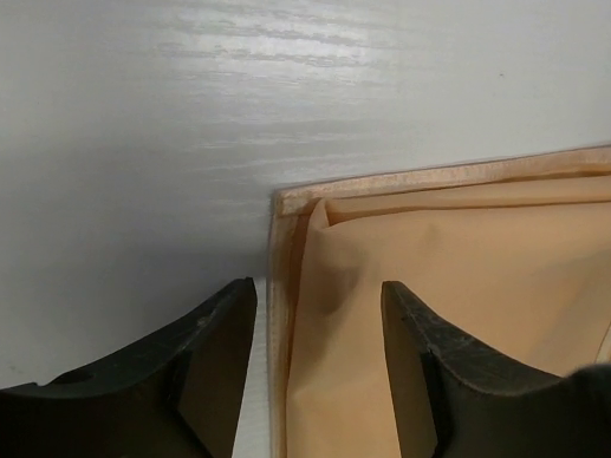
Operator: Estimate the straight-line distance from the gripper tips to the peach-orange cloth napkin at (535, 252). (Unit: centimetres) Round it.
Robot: approximately 12 centimetres
